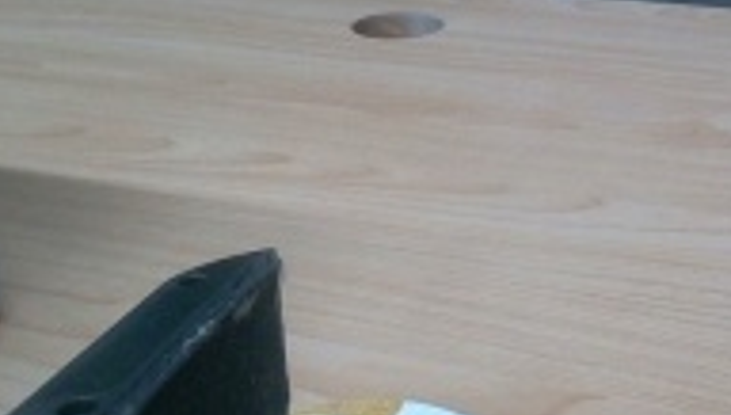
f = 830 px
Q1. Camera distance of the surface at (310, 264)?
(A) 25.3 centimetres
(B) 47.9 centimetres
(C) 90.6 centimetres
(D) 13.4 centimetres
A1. (A) 25.3 centimetres

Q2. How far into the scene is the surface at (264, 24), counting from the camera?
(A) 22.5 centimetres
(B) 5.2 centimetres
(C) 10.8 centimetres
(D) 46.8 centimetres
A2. (D) 46.8 centimetres

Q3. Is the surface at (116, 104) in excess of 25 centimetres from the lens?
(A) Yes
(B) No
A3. (A) Yes

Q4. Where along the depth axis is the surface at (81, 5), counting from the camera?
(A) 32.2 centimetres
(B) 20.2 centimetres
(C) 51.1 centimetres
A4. (C) 51.1 centimetres

